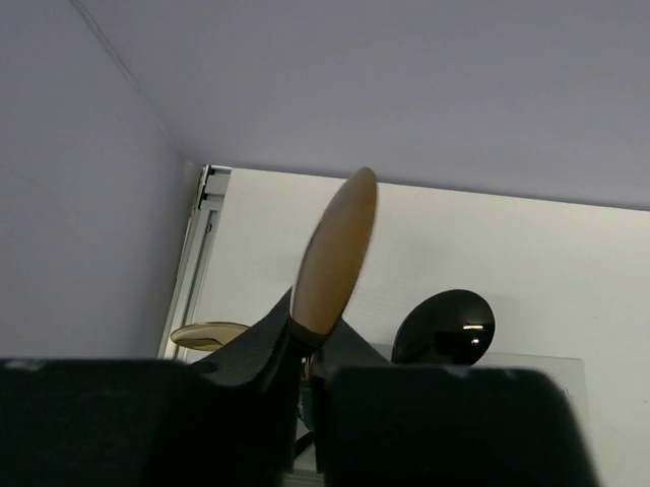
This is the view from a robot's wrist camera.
(1) How far away from the viewer does the surface at (x=632, y=277) sit (cm)?
Solution: 34.5 cm
(2) Could you estimate how far the surface at (x=580, y=28) is from the camera (cm)?
Solution: 21.1 cm
(3) Could you work out the distance between the surface at (x=118, y=134) and the surface at (x=132, y=345) (cm)?
Solution: 18.5 cm
(4) Distance, the surface at (x=322, y=73) to the surface at (x=158, y=267) (cm)?
Solution: 24.2 cm
(5) Looking at this photo, what's the depth of the surface at (x=132, y=345) (cm)?
Solution: 35.9 cm
(6) The surface at (x=158, y=267) is it farther from camera than the surface at (x=322, y=73)?
Solution: yep
(7) Judging by depth only, is the surface at (x=562, y=60) nearer to the viewer than the surface at (x=118, y=134)?
Solution: yep
(8) How far do you reckon the surface at (x=562, y=60) is from the surface at (x=580, y=28) (cm)?
Solution: 2.1 cm
